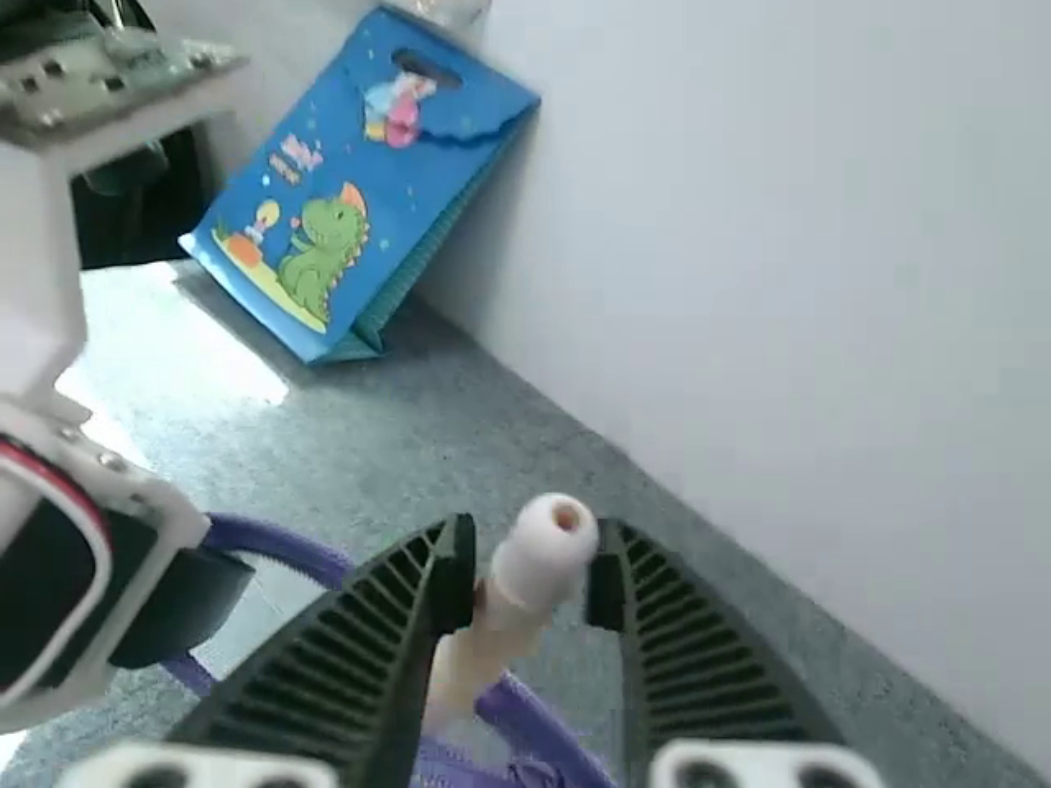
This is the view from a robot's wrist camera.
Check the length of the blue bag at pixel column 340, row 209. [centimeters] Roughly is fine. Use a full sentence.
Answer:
Along its longest axis, the blue bag at pixel column 340, row 209 measures 25 cm.
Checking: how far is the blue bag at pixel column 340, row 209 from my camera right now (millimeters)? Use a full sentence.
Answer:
The z-distance from the camera to the blue bag at pixel column 340, row 209 is 559 mm.
